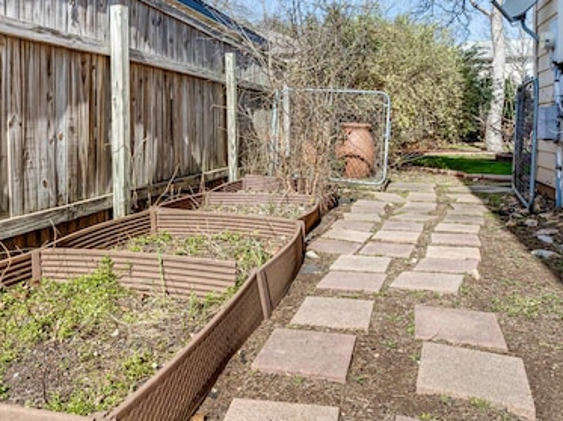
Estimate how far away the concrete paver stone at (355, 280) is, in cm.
290.7
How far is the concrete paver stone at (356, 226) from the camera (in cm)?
435.2
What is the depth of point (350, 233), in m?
4.016
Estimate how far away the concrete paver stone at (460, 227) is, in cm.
423.0
